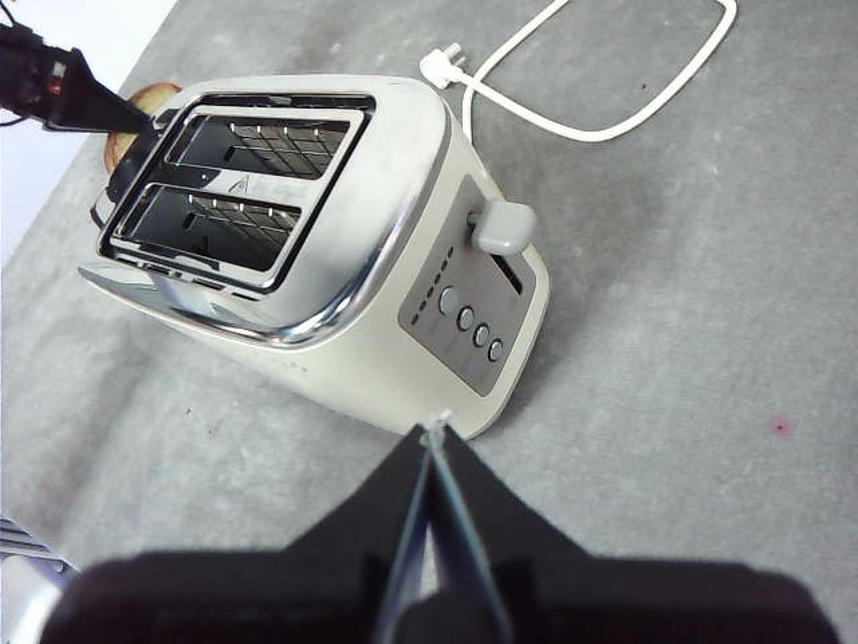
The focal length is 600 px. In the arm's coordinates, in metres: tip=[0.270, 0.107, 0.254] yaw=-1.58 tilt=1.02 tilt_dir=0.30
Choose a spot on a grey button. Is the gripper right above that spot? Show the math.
Grey button: at (496, 349)
Going straight down, the gripper lands at: (633, 600)
Offset right in the image ≈ -0.045 m
Offset up in the image ≈ 0.125 m
Image right, in the arm's axes = (cos(yaw), sin(yaw)) = (cos(-1.58), sin(-1.58)) = (-0.009, -1.000)
Image up, in the arm's axes = (-sin(yaw), cos(yaw)) = (1.000, -0.009)
Move = offset right × image right + offset up × image up = -0.045 × (-0.009, -1.000) + 0.125 × (1.000, -0.009) = (0.125, 0.044) m
New position = tip + move = (0.270, 0.107) + (0.125, 0.044) = (0.395, 0.151) m
Length of the move = √(0.125² + 0.044²) = 0.133 m
Lined up (within 0.02 m)? 0.133 ≥ 0.02, so no
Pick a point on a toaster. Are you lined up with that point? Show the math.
Toaster: at (314, 224)
Going straight down, the gripper lands at: (633, 600)
Offset right in the image ≈ -0.090 m
Offset up in the image ≈ 0.138 m
Image right, in the arm's axes = (cos(yaw), sin(yaw)) = (cos(-1.58), sin(-1.58)) = (-0.009, -1.000)
Image up, in the arm's axes = (-sin(yaw), cos(yaw)) = (1.000, -0.009)
Move = offset right × image right + offset up × image up = -0.090 × (-0.009, -1.000) + 0.138 × (1.000, -0.009) = (0.139, 0.089) m
New position = tip + move = (0.270, 0.107) + (0.139, 0.089) = (0.409, 0.196) m
Length of the move = √(0.139² + 0.089²) = 0.165 m
Lined up (within 0.02 m)? 0.165 ≥ 0.02, so no
